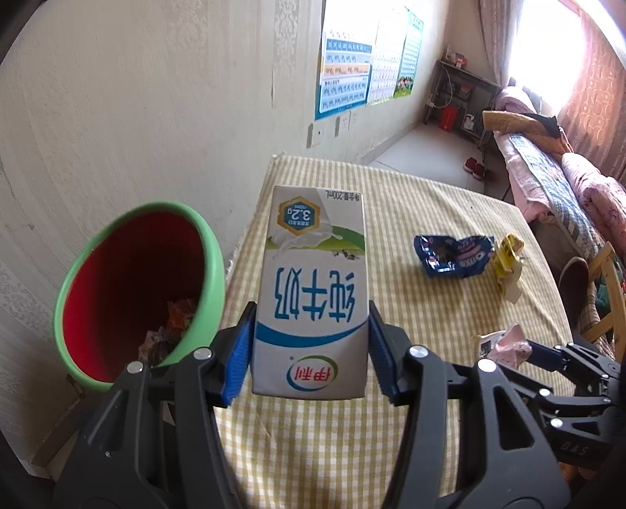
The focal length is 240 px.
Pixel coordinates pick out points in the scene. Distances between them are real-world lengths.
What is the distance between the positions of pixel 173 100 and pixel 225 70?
0.414 ft

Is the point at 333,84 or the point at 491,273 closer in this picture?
the point at 491,273

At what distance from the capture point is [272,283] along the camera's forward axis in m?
0.107

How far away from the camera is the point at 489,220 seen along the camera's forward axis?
1.170ft

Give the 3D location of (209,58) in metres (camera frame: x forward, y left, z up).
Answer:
(0.320, 0.192, 0.353)

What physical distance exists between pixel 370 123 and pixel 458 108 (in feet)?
5.427

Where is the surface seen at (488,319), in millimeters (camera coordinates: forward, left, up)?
(229, -219, -91)

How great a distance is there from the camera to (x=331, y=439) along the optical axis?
0.151 meters

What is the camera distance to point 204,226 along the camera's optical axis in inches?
9.44

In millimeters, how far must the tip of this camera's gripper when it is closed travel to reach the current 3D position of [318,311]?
28

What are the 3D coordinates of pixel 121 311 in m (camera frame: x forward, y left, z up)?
(0.291, 0.306, -0.106)

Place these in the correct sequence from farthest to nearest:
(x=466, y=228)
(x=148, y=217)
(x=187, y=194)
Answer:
(x=187, y=194)
(x=466, y=228)
(x=148, y=217)

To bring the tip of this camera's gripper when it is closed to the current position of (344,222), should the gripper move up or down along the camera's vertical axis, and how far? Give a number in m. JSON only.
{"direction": "up", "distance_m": 0.047}

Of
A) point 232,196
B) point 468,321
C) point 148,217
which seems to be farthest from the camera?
point 232,196

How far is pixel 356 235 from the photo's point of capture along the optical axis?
0.396 ft

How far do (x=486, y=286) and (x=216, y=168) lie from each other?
0.567m

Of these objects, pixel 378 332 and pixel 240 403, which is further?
pixel 240 403

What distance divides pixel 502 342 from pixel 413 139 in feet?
6.375

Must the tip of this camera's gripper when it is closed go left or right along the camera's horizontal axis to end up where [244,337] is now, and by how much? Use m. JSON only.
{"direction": "left", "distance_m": 0.027}

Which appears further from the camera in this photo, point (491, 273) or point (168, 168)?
point (168, 168)

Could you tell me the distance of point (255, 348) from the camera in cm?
9.6

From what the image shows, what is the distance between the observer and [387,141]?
4.685 ft

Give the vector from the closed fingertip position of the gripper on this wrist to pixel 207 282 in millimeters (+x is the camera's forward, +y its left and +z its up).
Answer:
(71, 93, 2)

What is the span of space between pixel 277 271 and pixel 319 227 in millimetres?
31

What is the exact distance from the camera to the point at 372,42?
2.249ft

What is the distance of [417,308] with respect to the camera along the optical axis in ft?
0.787

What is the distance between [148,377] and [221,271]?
0.167 metres
